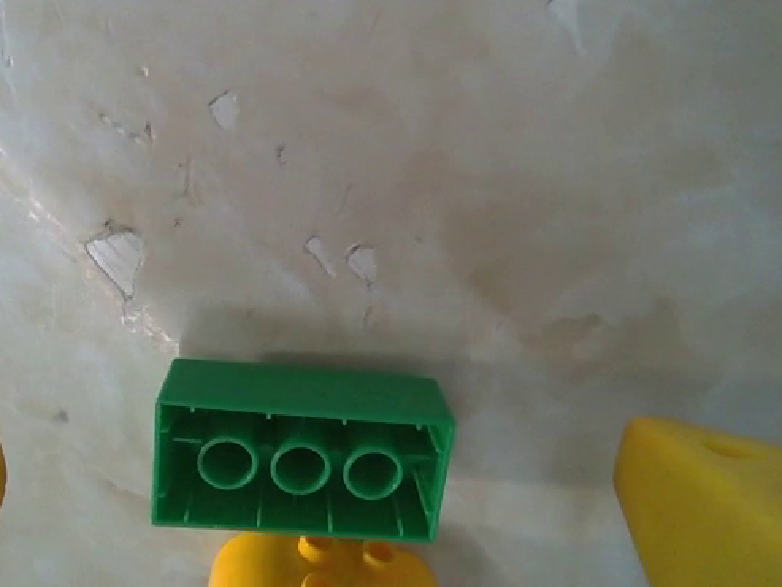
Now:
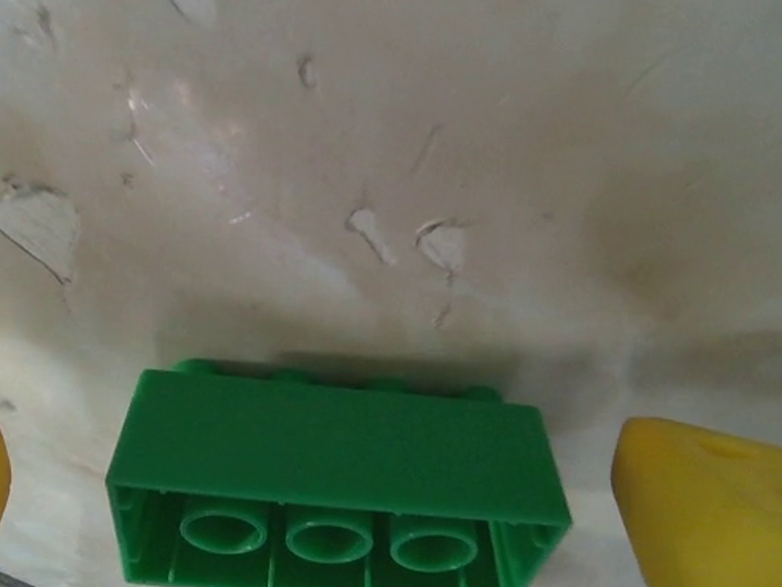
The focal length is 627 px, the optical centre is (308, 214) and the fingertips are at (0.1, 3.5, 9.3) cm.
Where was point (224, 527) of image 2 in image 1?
[228, 459]
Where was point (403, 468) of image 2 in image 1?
[348, 397]
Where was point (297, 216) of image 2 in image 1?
[275, 244]
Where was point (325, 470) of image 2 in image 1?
[297, 397]
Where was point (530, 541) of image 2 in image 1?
[431, 446]
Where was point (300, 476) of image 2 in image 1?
[282, 399]
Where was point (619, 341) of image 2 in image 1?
[480, 331]
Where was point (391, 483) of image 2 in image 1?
[340, 402]
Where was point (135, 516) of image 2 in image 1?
[168, 448]
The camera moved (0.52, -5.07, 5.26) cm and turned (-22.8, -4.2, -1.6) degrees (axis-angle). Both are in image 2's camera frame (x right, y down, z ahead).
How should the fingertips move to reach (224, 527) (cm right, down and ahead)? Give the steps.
In image 1: (228, 459)
Lens distortion: small
With the camera's turn undone = (228, 459) rotated by (22.8, 4.2, 1.6) degrees = (276, 196)
Shift in y = 196 − 527 = -331 px
Pixels from centre = 196 − 214 = -18 px
Depth = (focal length × move down − pixels from centre × move ahead) ÷ shift = (627 × (-5.07) − (-18) × 5.26) ÷ (-331) = (-3178.89 − (-94.68)) ÷ (-331) = -3084.21 ÷ (-331) = 9.3 cm
Right of the camera = (x − centre x) × depth ÷ focal length = (224 − 308) × 9.3 ÷ 627 = -1.2 cm
Down from the camera = (y − centre y) × depth ÷ focal length = (527 − 214) × 9.3 ÷ 627 = 4.6 cm
Offset = (right, down, depth) − fingertips = (-1.2, 4.6, 9.3) − (0.1, 3.5, 9.3) = (-1.3, 1.1, 0.0) cm
Between the fingers? maybe
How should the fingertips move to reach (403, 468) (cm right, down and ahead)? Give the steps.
In image 1: (348, 397)
Lens distortion: small
With the camera's turn undone = (348, 397) rotated by (22.8, 4.2, 1.6) degrees = (391, 144)
Shift in y = 144 − 468 = -324 px
Pixels from centre = 144 − 214 = -70 px
Depth = (focal length × move down − pixels from centre × move ahead) ÷ shift = (627 × (-5.07) − (-70) × 5.26) ÷ (-324) = (-3178.89 − (-368.2)) ÷ (-324) = -2810.69 ÷ (-324) = 8.7 cm
Right of the camera = (x − centre x) × depth ÷ focal length = (403 − 308) × 8.7 ÷ 627 = 1.3 cm
Down from the camera = (y − centre y) × depth ÷ focal length = (468 − 214) × 8.7 ÷ 627 = 3.5 cm
Offset = (right, down, depth) − fingertips = (1.3, 3.5, 8.7) − (0.1, 3.5, 9.3) = (1.2, 0.0, -0.6) cm
Between the fingers? yes
